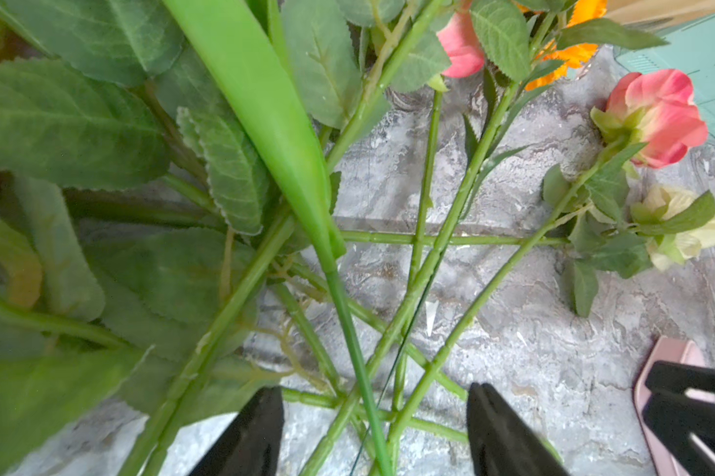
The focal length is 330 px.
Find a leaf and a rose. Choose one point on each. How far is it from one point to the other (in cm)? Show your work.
Leaf: at (52, 125), depth ~ 8.5 cm
Rose: at (651, 111), depth ~ 27.0 cm
Offset in the image plane ~ 31.6 cm
Depth offset = 27.0 - 8.5 = 18.5 cm
Straight-line distance = sqrt(offset in the image plane**2 + depth offset**2) = sqrt(31.6**2 + 18.5**2) = 36.6 cm
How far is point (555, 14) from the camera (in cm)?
19.0
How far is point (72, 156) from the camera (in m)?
0.087
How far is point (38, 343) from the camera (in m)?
0.094
